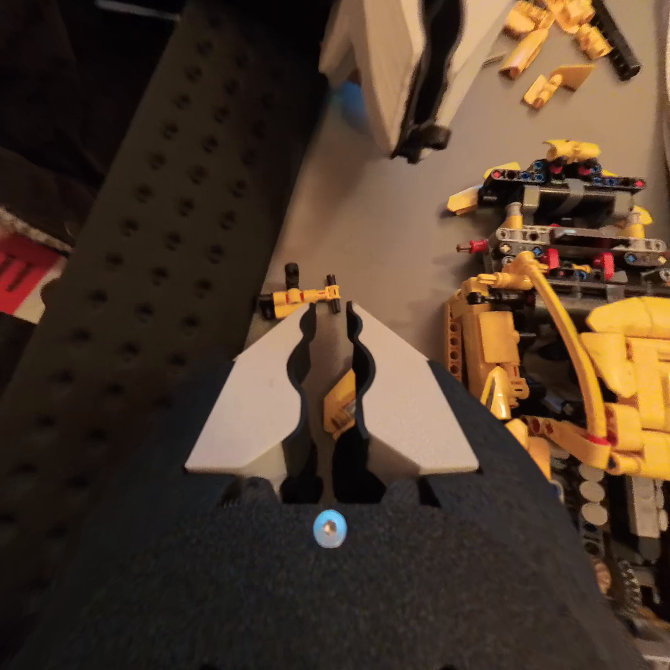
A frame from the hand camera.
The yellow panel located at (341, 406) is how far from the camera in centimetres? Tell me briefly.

It's roughly 15.4 centimetres from the lens.

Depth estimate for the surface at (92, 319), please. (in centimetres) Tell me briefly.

14.4 centimetres from the camera.

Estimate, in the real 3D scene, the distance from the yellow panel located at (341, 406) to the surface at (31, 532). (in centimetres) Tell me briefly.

roughly 15.1 centimetres

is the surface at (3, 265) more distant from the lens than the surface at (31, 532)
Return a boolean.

True

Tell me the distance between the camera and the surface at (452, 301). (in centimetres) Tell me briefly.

Close to 15.9 centimetres.

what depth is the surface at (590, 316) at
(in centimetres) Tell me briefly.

Estimated at 10.1 centimetres.

